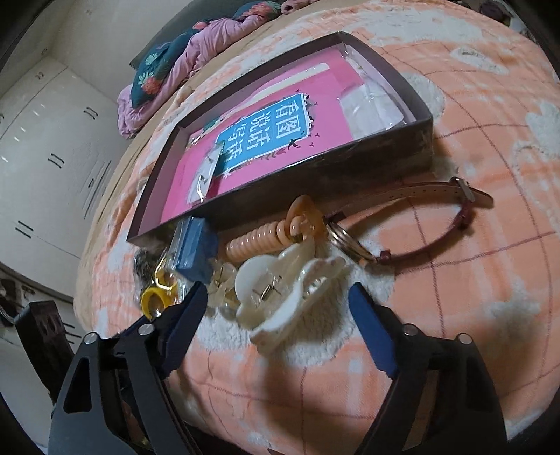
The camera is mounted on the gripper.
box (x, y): [315, 182]
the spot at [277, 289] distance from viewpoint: 10.3 centimetres
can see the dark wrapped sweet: false
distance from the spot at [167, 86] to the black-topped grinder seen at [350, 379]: no black-topped grinder in view
